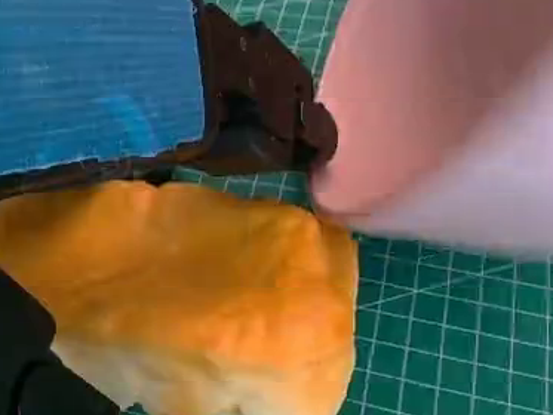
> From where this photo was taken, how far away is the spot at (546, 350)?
0.174 m
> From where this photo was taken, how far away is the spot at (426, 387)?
0.168 m
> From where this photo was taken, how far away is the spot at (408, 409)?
0.164 m
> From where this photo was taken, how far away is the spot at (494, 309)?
0.181 m
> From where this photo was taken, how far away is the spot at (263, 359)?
0.115 m
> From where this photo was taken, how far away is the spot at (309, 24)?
0.246 m
